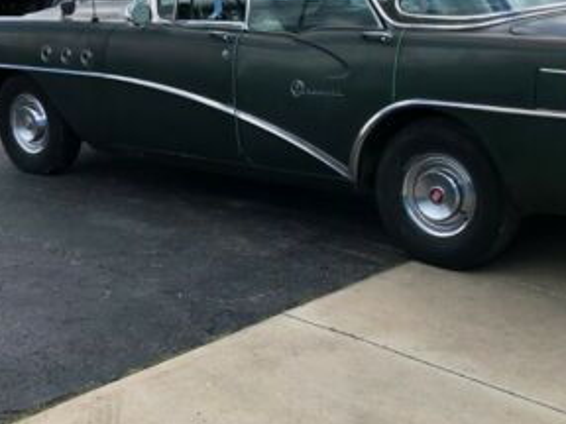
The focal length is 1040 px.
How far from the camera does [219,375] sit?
3993mm

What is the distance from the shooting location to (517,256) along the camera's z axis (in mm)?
5343

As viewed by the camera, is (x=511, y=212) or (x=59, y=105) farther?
(x=59, y=105)

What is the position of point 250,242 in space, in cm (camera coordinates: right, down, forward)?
(-18, 16, 562)

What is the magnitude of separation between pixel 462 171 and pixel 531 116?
0.50 meters

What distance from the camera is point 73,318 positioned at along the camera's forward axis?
455 cm

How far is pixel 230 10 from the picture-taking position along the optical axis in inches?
228

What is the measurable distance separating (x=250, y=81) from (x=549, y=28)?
1603 millimetres

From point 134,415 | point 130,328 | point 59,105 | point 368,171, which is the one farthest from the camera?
point 59,105

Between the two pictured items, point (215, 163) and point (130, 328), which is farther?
point (215, 163)

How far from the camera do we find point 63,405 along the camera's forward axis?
3765 millimetres

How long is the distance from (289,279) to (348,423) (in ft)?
4.84

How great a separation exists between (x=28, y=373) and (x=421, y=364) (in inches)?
60.3

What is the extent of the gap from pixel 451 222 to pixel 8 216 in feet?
8.68

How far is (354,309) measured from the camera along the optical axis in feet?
15.2

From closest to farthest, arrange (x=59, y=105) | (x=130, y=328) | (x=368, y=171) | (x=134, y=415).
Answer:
(x=134, y=415) → (x=130, y=328) → (x=368, y=171) → (x=59, y=105)

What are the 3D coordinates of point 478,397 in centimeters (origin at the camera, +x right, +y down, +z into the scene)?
(72, 68, 384)

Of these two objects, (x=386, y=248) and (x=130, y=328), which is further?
(x=386, y=248)

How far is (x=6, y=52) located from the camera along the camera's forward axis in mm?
6794

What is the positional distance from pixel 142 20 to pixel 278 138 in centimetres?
129

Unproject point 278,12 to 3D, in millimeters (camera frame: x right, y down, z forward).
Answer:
(-26, -1065, 5524)

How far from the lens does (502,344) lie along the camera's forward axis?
169 inches

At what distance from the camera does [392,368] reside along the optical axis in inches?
161
